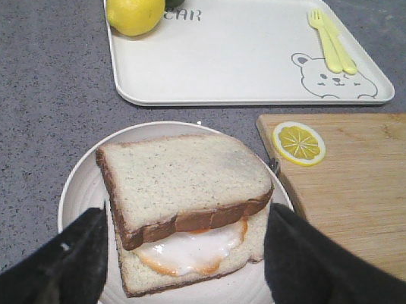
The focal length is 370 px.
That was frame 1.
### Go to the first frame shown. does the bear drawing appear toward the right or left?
Right.

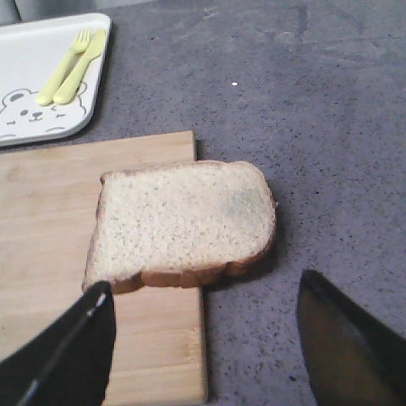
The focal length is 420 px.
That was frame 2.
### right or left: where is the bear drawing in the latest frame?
Left.

